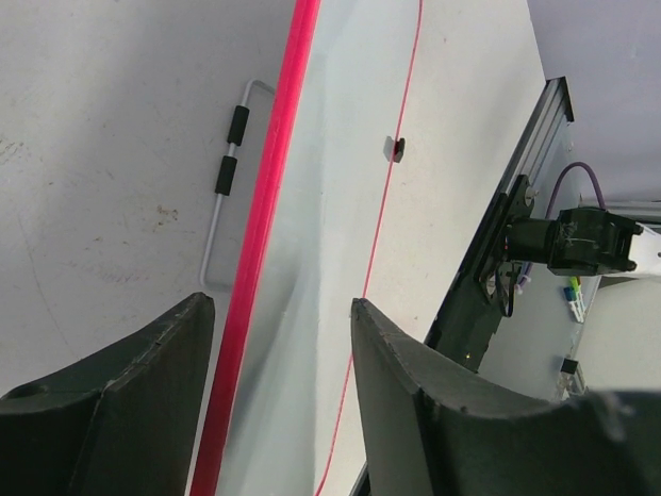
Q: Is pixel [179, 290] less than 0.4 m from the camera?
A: Yes
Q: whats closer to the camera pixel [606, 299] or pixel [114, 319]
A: pixel [114, 319]
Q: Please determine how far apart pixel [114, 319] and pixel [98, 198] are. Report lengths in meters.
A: 0.074
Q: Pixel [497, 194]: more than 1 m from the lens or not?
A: No
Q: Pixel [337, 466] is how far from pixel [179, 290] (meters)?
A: 0.267
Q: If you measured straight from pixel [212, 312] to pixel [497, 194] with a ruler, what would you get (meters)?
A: 0.597
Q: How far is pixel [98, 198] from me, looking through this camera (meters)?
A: 0.256
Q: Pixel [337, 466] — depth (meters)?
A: 0.456
